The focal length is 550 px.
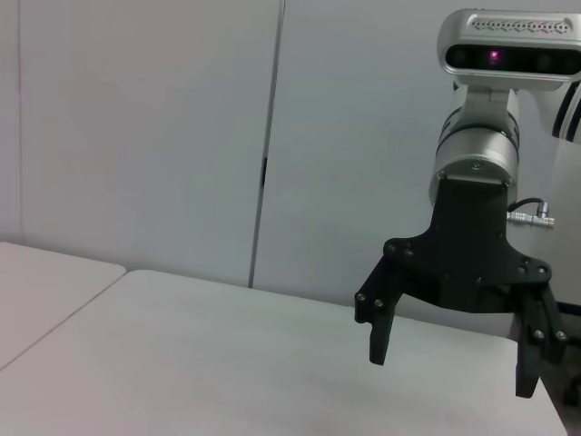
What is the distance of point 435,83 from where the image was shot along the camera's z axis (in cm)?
74.0

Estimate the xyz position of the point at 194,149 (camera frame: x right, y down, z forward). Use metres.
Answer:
(-0.133, -0.107, 0.820)

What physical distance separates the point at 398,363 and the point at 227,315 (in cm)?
23.4

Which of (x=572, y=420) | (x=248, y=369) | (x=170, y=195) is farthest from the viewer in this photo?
(x=572, y=420)

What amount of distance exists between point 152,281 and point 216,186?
0.172 m

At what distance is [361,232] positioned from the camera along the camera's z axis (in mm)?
814

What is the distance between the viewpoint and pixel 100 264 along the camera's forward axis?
0.871m

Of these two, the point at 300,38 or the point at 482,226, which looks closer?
the point at 482,226

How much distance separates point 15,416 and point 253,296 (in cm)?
37.8

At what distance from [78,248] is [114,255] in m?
0.062

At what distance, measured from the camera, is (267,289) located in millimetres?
860

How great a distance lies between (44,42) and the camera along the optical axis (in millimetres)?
815

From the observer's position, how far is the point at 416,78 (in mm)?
742

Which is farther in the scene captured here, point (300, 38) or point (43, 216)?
point (43, 216)

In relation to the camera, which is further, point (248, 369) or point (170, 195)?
point (170, 195)

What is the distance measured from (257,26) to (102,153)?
30.4cm

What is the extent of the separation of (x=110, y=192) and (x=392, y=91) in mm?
451

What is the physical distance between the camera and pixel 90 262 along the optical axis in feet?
2.868

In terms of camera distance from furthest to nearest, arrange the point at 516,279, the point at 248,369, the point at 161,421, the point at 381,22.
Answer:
1. the point at 381,22
2. the point at 248,369
3. the point at 161,421
4. the point at 516,279

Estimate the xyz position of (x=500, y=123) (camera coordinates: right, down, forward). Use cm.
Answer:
(14.7, -6.7, 38.0)

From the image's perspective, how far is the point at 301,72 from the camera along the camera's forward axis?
762 mm

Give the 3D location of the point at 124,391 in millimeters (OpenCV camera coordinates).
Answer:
(-163, 174, 570)

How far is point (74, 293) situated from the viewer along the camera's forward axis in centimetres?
76.7
